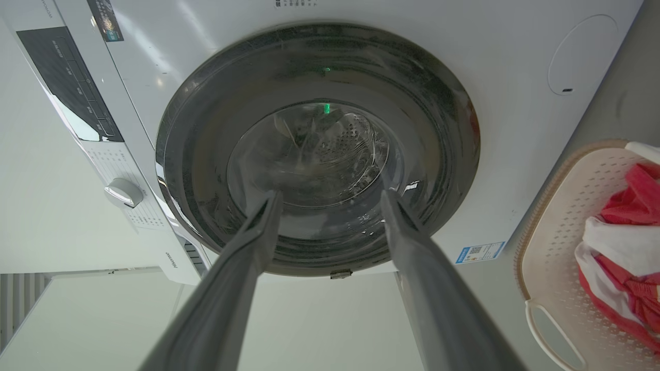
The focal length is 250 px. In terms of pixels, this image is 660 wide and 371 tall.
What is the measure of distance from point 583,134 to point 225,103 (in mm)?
587

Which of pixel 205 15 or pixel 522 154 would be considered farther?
pixel 522 154

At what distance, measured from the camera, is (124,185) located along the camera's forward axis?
44.3 cm

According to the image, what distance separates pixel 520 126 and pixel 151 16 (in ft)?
1.793

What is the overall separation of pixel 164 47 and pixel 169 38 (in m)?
0.014

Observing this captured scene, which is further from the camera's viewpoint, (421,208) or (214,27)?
(421,208)

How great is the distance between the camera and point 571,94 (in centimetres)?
39.5

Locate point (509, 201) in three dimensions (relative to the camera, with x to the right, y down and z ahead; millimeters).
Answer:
(382, 38, 526)

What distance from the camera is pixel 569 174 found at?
0.337 metres

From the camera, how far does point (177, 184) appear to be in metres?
0.378

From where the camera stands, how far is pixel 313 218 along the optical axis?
537 millimetres

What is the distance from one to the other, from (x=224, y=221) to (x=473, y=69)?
45.5 centimetres

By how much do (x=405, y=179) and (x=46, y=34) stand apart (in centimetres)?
56.9

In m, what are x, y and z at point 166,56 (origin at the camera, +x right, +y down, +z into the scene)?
(-0.194, -0.153, 0.303)

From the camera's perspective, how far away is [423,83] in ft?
1.014

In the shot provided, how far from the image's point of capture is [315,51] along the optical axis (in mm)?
279

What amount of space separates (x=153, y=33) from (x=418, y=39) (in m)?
0.318

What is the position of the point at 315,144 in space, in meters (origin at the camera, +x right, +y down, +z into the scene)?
(-0.020, -0.068, 0.441)

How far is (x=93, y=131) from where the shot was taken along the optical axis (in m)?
0.398

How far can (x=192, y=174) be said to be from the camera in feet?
1.205
